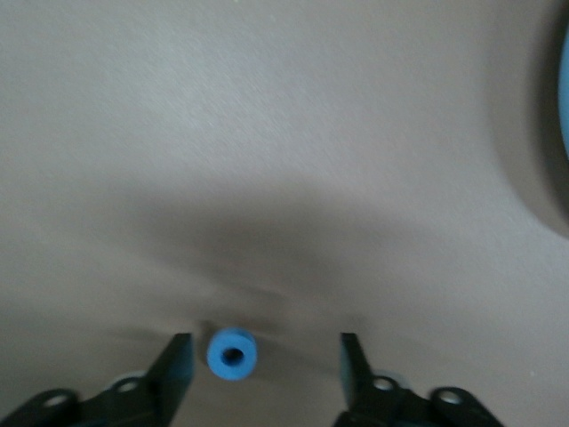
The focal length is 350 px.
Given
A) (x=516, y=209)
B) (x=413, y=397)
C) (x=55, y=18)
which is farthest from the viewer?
(x=516, y=209)

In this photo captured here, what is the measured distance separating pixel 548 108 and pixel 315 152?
4.71 inches

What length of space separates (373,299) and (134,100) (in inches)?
6.02

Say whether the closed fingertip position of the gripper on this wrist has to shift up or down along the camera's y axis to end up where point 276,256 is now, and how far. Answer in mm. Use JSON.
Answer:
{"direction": "up", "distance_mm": 43}

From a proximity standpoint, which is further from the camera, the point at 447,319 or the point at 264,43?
the point at 447,319

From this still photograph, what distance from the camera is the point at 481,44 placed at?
16.6 centimetres

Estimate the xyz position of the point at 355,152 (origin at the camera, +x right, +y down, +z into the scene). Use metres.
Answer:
(0.033, -0.032, 0.169)

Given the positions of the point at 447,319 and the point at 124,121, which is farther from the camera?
the point at 447,319

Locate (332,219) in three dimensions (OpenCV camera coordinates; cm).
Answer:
(2.2, 0.1, 17.3)

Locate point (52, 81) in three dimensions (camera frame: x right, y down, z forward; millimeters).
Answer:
(-105, -61, 154)

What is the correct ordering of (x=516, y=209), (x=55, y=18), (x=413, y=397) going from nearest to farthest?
(x=413, y=397) < (x=55, y=18) < (x=516, y=209)

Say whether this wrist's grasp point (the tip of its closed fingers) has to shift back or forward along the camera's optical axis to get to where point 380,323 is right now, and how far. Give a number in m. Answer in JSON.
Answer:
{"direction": "forward", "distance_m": 0.020}

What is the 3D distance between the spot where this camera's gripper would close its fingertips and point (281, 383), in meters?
0.04

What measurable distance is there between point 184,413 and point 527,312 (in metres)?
0.20

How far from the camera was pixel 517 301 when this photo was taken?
0.19 m

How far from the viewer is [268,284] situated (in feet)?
0.58

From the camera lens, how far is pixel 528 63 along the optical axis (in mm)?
169

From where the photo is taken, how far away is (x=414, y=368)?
190 millimetres

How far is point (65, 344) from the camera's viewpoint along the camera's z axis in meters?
0.17

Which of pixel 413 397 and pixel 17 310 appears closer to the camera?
pixel 413 397

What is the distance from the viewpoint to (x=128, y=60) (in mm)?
155

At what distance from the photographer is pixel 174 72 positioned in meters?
0.16

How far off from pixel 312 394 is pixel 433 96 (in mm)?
168

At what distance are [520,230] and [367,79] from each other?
114 mm

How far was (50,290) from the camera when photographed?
16.8 centimetres

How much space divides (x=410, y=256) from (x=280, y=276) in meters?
0.07

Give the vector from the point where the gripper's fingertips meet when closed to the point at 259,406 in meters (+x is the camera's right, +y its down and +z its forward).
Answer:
(-0.005, 0.040, 0.022)
